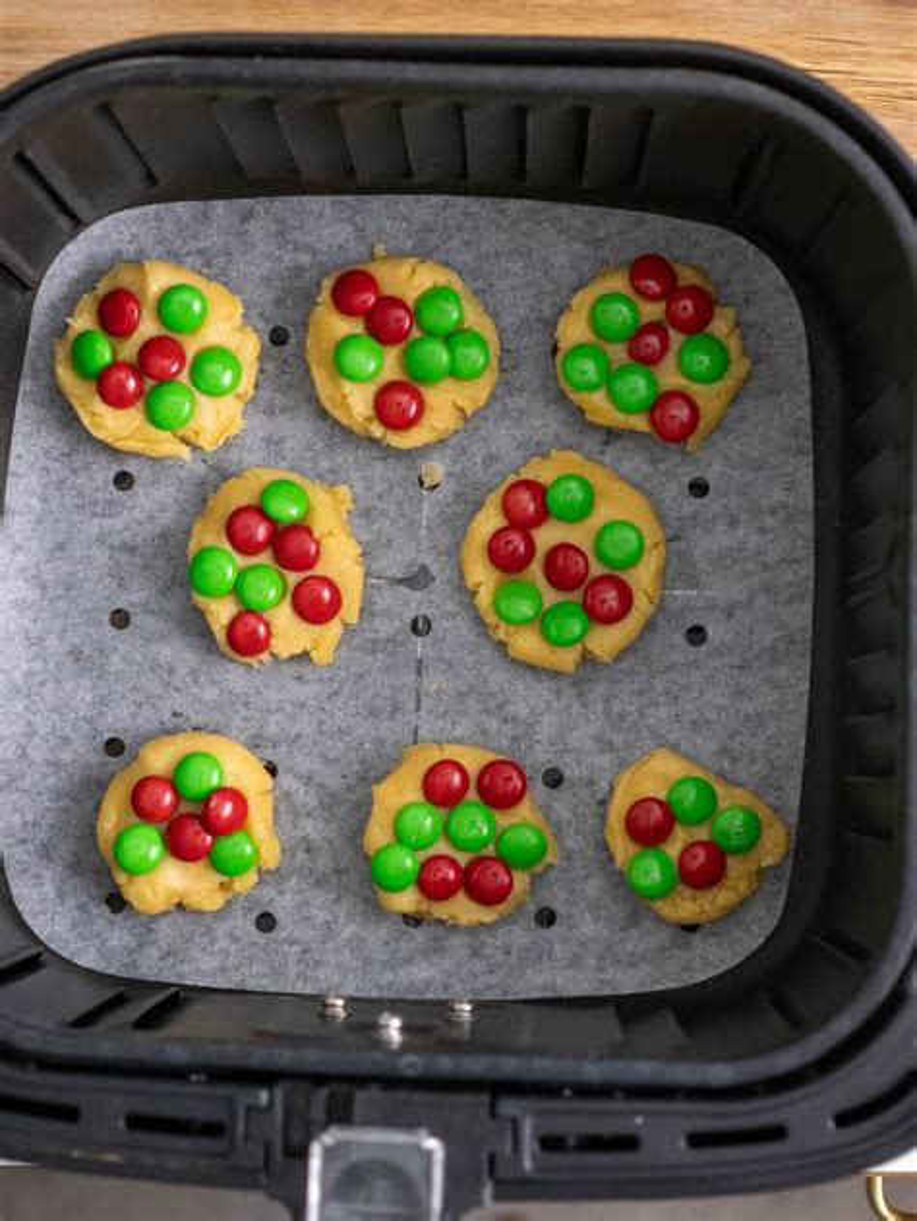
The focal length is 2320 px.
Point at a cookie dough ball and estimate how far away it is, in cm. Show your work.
Pixel: (563, 562)
Opposite edges: (563, 449), (565, 672)
Span in the image = √((565 − 563)² + (672 − 449)²) = 223 px
True span ≈ 5.8 cm
Distance from the camera = focal length × true span / span in the image = 2320 × 5.8 / 223 = 60.3 cm
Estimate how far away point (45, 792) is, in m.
0.610
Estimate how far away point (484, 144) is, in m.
0.592
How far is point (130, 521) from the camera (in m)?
0.618
